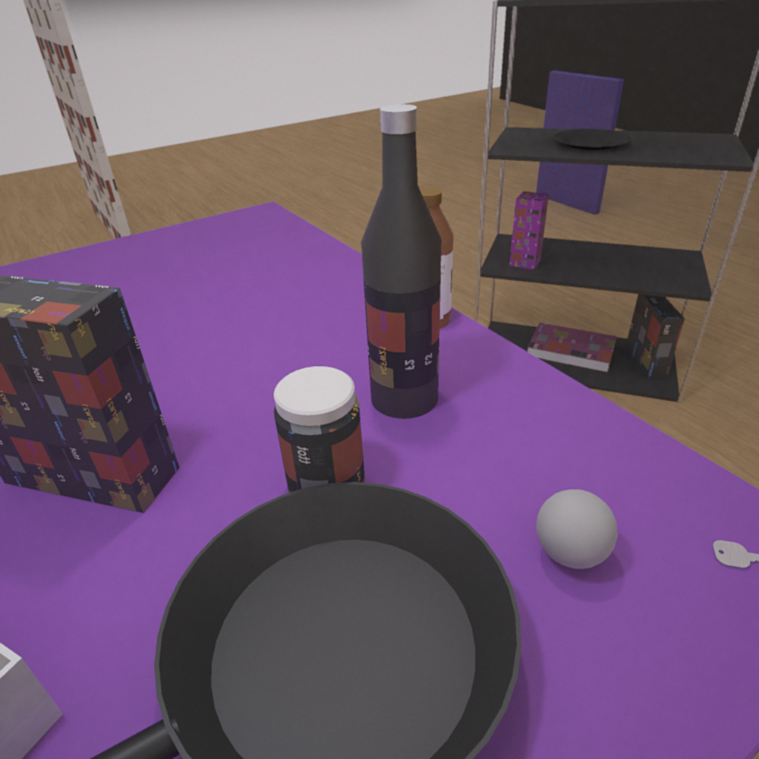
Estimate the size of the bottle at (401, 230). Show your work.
Physical span ≈ 30.4 cm
Edges: (401, 105), (401, 418)
Span in pixels = 418 - 105 = 313 px
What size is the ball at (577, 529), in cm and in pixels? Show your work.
Physical span ≈ 5.8 cm
Edges: (536, 529), (616, 529)
Span in pixels = 616 - 536 = 80 px
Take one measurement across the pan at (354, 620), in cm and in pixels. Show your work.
Physical span ≈ 23.8 cm
Edges: (162, 620), (519, 620)
Span in pixels = 519 - 162 = 357 px
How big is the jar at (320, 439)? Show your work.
Physical span ≈ 10.0 cm
Edges: (311, 368), (326, 483)
Span in pixels = √((326 - 311)² + (483 - 368)²) = 116 px
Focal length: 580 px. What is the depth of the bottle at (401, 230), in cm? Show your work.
Depth = focal length × physical span / span in pixels = 580 × 30.4 / 313 = 56.3 cm
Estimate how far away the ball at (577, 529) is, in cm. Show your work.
Depth = focal length × physical span / span in pixels = 580 × 5.8 / 80 = 42.0 cm
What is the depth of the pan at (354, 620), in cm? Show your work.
Depth = focal length × physical span / span in pixels = 580 × 23.8 / 357 = 38.7 cm
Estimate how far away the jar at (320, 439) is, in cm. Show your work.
Depth = focal length × physical span / span in pixels = 580 × 10.0 / 116 = 50.0 cm
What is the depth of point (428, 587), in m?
0.449
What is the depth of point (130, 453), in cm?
49.9
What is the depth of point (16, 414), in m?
0.495
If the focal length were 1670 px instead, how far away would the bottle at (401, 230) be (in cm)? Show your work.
Depth = focal length × physical span / span in pixels = 1670 × 30.4 / 313 = 162.2 cm
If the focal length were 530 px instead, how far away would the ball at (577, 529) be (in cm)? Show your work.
Depth = focal length × physical span / span in pixels = 530 × 5.8 / 80 = 38.4 cm
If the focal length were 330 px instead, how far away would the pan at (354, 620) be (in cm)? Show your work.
Depth = focal length × physical span / span in pixels = 330 × 23.8 / 357 = 22.0 cm
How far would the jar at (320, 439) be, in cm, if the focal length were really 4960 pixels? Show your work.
Depth = focal length × physical span / span in pixels = 4960 × 10.0 / 116 = 427.6 cm
